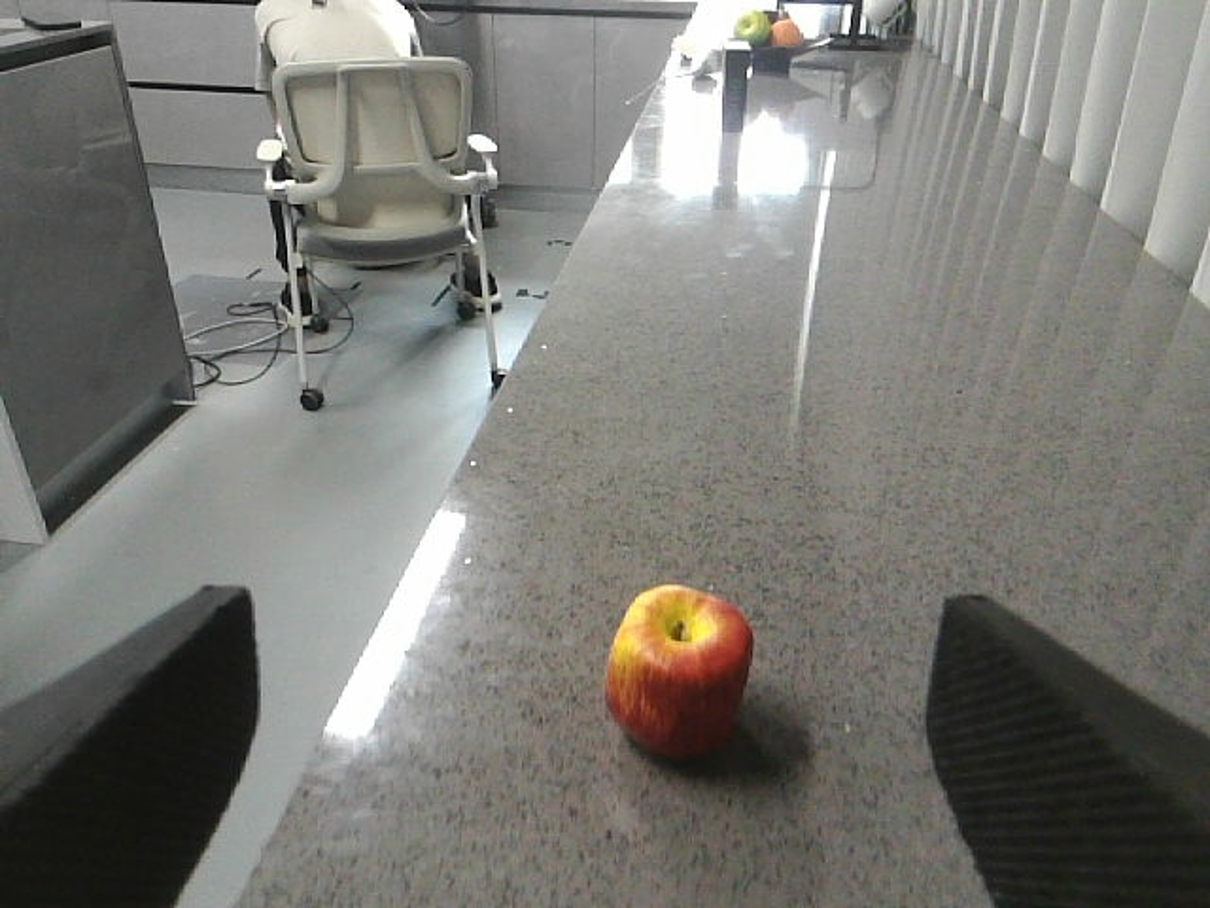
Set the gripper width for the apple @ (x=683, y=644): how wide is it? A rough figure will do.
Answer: 0.06 meters
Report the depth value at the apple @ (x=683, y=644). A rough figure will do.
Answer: 0.42 meters
